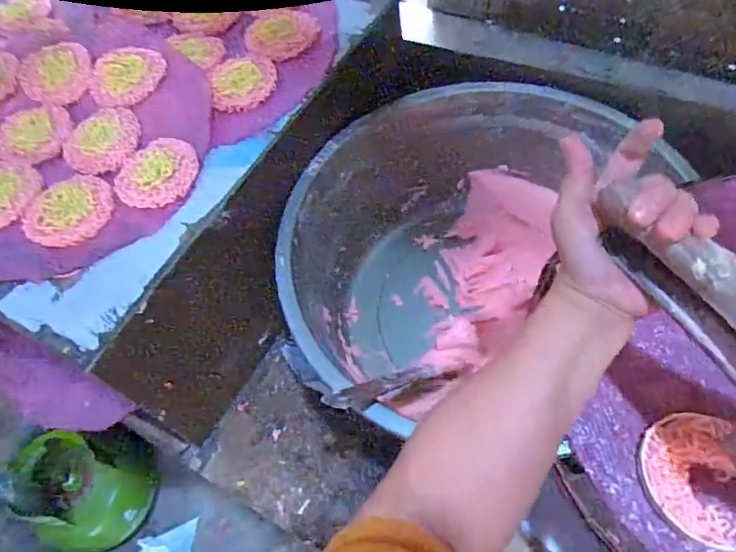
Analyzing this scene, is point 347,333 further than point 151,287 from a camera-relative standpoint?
Yes

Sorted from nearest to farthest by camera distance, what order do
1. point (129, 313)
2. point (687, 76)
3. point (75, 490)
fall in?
1. point (129, 313)
2. point (687, 76)
3. point (75, 490)

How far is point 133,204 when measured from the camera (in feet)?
1.57

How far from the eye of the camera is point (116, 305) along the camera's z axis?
42.7 cm

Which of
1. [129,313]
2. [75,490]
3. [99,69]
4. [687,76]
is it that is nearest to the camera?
[129,313]

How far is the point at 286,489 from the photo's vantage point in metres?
0.57

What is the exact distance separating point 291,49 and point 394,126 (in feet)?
0.48

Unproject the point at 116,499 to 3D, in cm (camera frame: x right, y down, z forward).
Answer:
(-59.5, 52.7, 125.7)

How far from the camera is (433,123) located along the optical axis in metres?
0.66

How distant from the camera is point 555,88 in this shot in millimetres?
623

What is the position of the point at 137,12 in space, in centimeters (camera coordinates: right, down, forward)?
(-26.7, -30.6, 61.7)

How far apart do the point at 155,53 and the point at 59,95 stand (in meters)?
0.11

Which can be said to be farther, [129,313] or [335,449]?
[335,449]

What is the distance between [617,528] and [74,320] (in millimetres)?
430

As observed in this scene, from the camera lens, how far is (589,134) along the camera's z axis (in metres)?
0.61

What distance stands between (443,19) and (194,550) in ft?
4.20

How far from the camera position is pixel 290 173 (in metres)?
0.54

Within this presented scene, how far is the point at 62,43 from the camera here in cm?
58.1

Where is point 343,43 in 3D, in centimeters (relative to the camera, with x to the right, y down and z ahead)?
(-2.7, -25.2, 57.6)

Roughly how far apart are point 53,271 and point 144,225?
81mm

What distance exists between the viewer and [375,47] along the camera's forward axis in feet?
1.96

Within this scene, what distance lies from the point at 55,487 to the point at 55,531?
0.375 feet
